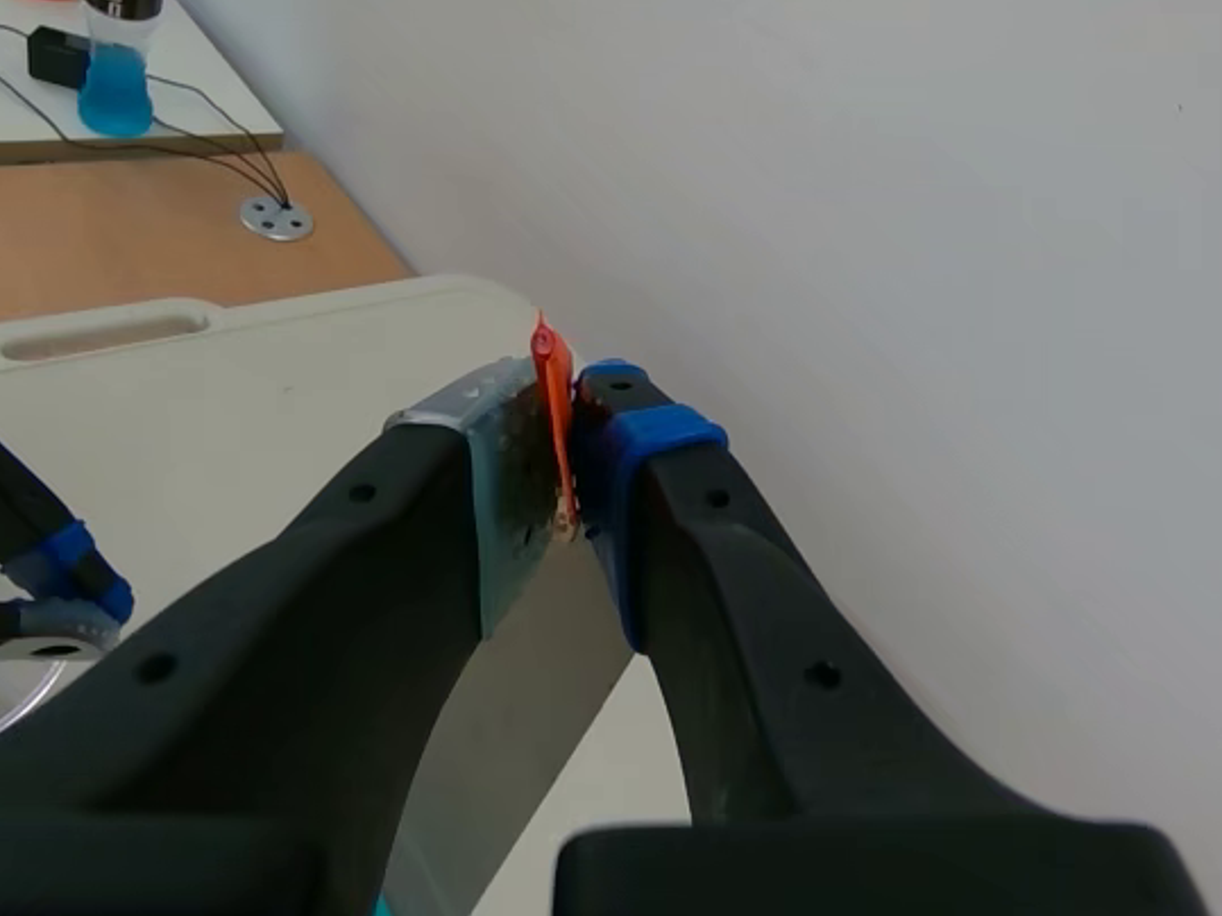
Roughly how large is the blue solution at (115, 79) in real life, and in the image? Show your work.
Actual size ≈ 9.0 cm
Opposite edges: (115, 44), (115, 134)
Apparent size = 134 - 44 = 90 px
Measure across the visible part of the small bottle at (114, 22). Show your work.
Actual size ≈ 6.2 cm
Opposite edges: (88, 22), (154, 23)
Apparent size = √((154 - 88)² + (23 - 22)²) = 66 px
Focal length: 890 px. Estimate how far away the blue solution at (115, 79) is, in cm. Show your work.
Depth = focal length × actual size / apparent size = 890 × 9.0 / 90 = 89.0 cm
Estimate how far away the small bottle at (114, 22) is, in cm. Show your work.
Depth = focal length × actual size / apparent size = 890 × 6.2 / 66 = 83.6 cm
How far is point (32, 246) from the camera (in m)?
0.775
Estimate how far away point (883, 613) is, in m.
0.665
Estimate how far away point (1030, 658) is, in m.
0.597
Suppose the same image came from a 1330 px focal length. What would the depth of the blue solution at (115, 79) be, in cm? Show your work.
Depth = focal length × actual size / apparent size = 1330 × 9.0 / 90 = 133.0 cm
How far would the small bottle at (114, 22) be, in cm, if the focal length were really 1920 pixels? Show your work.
Depth = focal length × actual size / apparent size = 1920 × 6.2 / 66 = 180.4 cm
